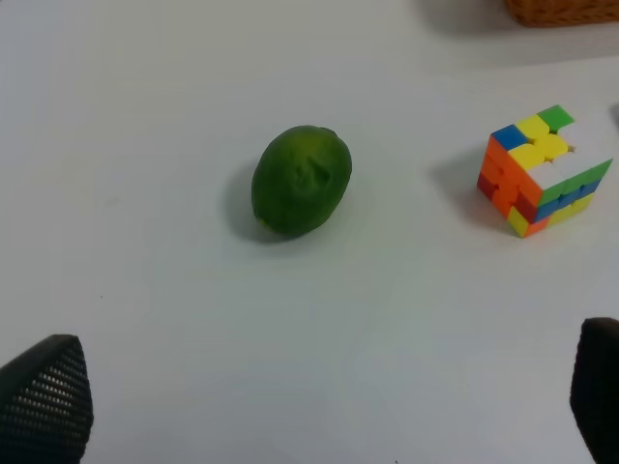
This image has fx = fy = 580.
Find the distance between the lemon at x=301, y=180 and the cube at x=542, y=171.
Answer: Roughly 5.0 in
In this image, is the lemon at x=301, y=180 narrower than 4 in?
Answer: Yes
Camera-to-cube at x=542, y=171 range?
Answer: Roughly 12.1 in
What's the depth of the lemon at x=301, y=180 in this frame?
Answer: Roughly 12.5 in
